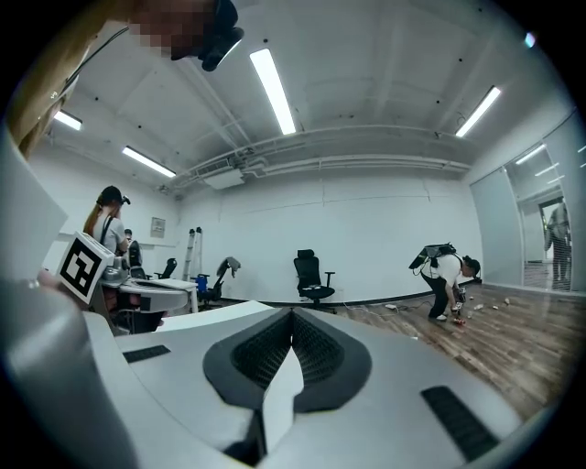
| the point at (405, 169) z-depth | 240 centimeters |
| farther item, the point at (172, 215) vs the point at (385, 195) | the point at (172, 215) |
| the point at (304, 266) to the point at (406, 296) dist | 215 centimeters |
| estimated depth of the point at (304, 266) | 245 centimeters |
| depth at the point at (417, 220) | 224 centimeters |
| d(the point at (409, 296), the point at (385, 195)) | 209 centimeters |
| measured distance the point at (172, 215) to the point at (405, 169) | 594 centimeters |
